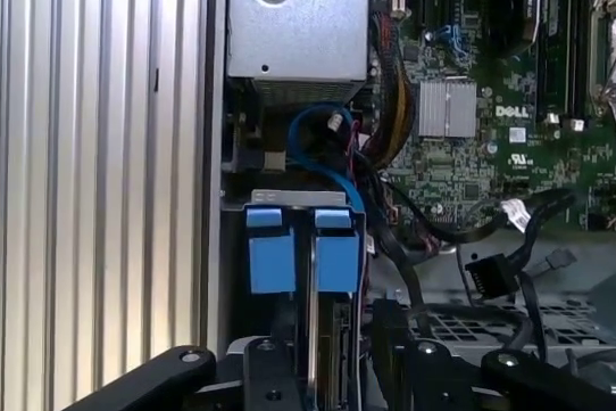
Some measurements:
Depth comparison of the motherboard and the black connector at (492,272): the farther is the motherboard.
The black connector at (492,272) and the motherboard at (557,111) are 22.1 cm apart.
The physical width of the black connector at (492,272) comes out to 1.5 cm.
